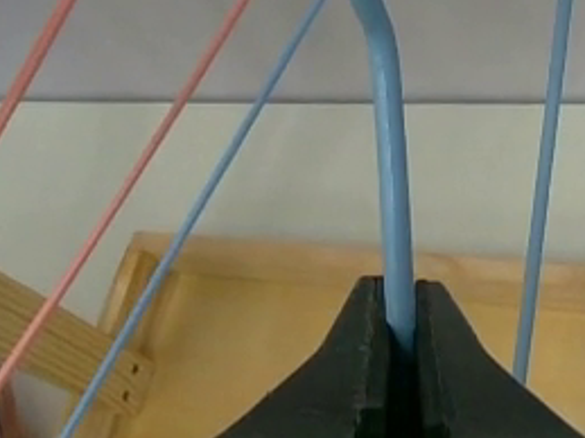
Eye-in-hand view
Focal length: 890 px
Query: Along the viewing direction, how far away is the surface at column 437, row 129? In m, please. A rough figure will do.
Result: Roughly 0.75 m.
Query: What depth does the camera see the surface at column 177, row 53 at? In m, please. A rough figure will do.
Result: Roughly 0.80 m.
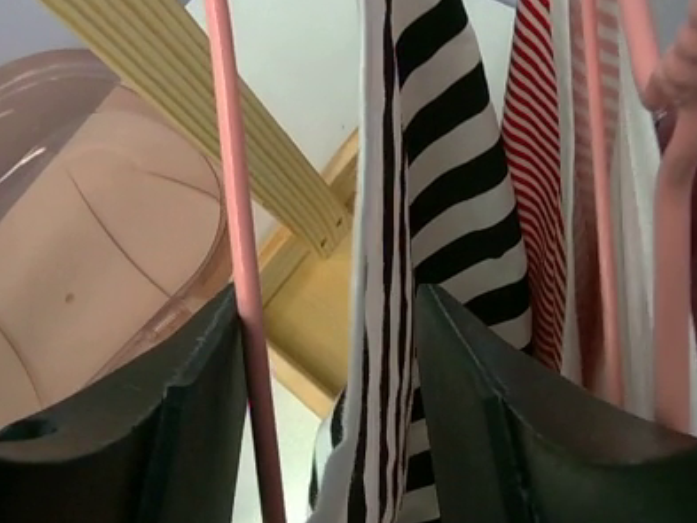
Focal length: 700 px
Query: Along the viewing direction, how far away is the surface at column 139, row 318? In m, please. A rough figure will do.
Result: Roughly 0.64 m.
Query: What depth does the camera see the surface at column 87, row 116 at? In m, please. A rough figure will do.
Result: Roughly 0.71 m.
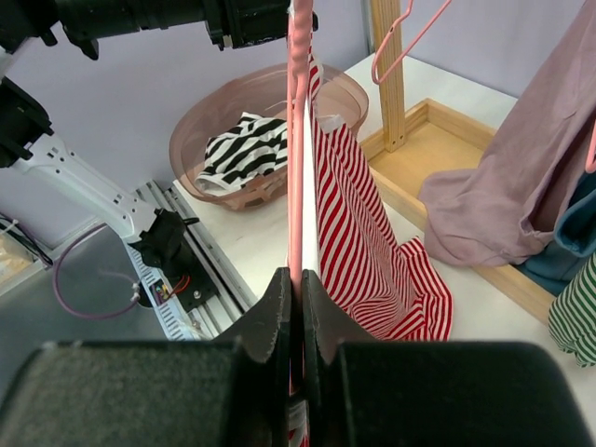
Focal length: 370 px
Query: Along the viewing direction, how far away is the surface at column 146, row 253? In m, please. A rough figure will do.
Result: Roughly 0.62 m.
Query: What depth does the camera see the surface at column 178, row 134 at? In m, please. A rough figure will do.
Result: Roughly 0.82 m.
